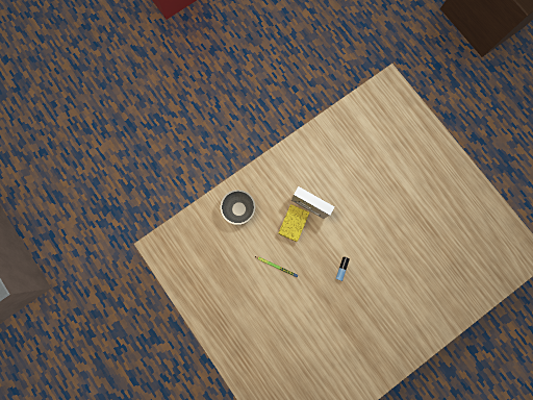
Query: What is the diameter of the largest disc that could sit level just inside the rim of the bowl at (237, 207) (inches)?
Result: 3.7
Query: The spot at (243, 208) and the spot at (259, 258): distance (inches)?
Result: 6.3
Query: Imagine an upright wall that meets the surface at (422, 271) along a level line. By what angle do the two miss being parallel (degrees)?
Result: 90
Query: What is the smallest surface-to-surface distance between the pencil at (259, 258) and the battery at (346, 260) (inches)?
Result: 4.4
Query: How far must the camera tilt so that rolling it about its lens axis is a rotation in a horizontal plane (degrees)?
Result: 8
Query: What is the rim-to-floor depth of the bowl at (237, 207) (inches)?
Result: 1.9
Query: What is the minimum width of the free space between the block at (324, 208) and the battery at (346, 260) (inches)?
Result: 5.0
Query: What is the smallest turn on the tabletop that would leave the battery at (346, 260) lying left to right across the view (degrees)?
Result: 70
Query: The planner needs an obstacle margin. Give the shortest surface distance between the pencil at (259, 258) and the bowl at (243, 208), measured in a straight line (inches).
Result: 4.2
